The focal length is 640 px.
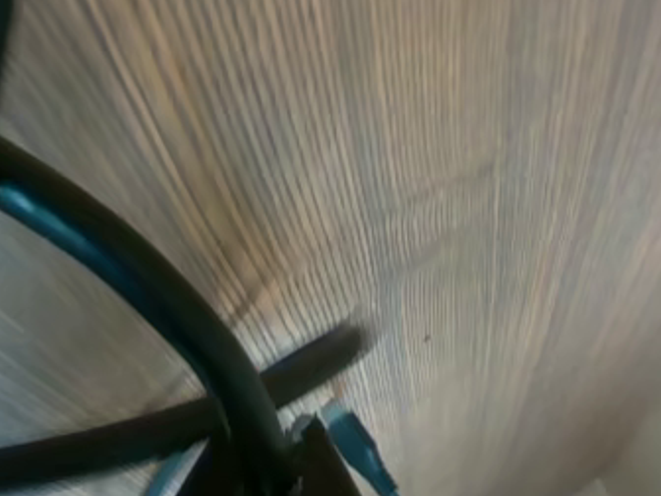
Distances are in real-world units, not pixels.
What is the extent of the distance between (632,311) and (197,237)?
37.1 cm

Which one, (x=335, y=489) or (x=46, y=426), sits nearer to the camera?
(x=335, y=489)

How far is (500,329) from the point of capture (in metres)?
0.342

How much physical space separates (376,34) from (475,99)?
0.164 ft

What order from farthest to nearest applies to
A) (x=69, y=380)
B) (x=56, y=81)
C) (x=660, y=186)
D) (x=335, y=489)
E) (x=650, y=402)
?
(x=650, y=402), (x=660, y=186), (x=69, y=380), (x=56, y=81), (x=335, y=489)

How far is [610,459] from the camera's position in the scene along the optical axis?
36.73 inches

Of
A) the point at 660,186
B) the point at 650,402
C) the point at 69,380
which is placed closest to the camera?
the point at 69,380

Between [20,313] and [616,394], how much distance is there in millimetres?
593

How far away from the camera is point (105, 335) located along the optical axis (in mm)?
178

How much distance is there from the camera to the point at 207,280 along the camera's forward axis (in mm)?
185

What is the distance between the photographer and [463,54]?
174 millimetres

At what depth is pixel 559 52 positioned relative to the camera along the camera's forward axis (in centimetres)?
19.7

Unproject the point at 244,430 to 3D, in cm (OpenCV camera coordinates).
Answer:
(-1.0, 2.1, 7.6)

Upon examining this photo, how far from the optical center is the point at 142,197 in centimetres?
14.9

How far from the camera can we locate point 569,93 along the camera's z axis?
0.710 feet

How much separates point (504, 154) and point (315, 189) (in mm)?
77

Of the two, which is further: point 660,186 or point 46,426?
point 660,186

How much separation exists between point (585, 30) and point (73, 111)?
0.152 meters

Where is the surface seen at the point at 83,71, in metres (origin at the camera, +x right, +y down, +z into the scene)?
(-0.048, -0.034, 0.119)

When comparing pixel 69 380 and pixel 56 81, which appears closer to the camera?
pixel 56 81

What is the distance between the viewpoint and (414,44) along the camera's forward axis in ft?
0.529

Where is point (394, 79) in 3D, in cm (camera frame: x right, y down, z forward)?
(1.6, -4.4, 16.7)

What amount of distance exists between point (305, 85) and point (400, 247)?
0.090 metres
